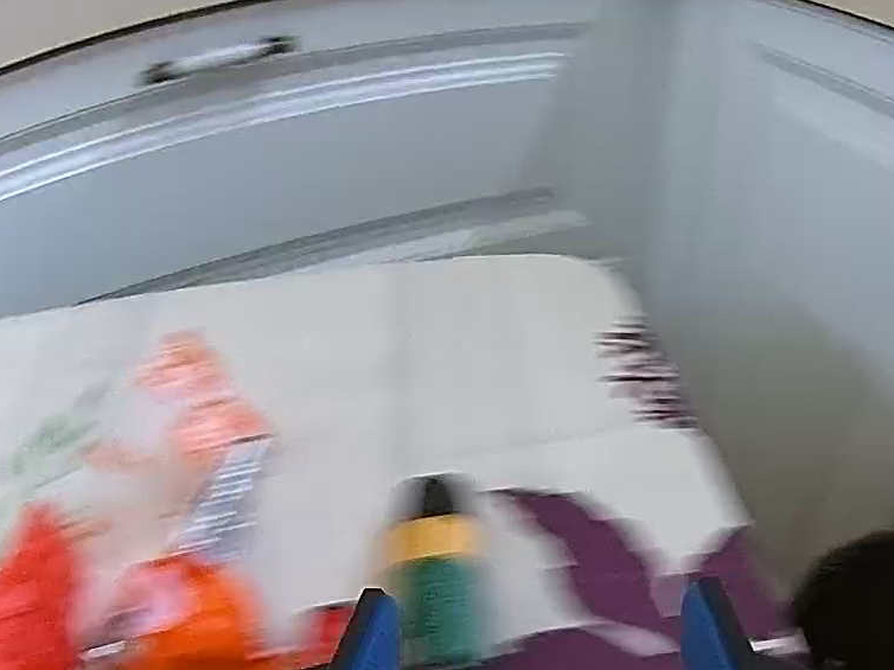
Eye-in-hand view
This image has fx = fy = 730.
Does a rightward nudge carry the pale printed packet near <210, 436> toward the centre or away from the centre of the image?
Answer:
toward the centre
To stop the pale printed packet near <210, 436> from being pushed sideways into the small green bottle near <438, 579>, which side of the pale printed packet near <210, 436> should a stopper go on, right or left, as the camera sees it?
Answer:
right
